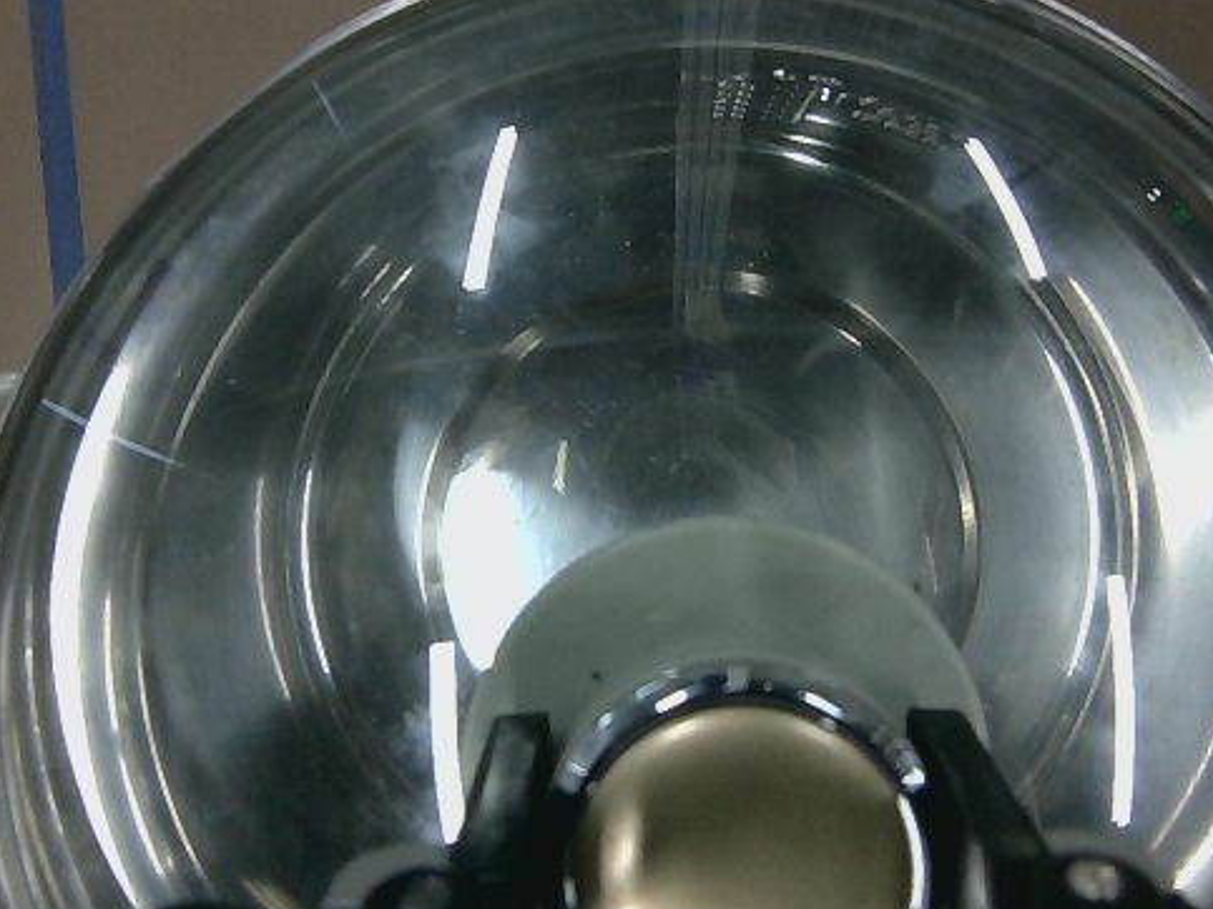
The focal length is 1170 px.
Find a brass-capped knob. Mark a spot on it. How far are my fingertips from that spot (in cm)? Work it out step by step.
Where the fingertips would meet: pixel (723, 777), depth: about 16.0 cm
Brass-capped knob: pixel (739, 834), depth: about 12.8 cm
Ahead = object depth - fingertip depth = 12.8 - 16.0 = -3.2 cm
Right of the fingertips: about -0.1 cm
Down from the fingertips: about -0.5 cm
Straight-line distance = sqrt(ahead^2 + right^2 + down^2) = sqrt((-3.2)^2 + (-0.1)^2 + (-0.5)^2) = 3.2 cm
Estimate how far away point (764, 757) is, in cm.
13.0
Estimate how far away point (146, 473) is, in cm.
21.1
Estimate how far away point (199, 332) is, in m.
0.208
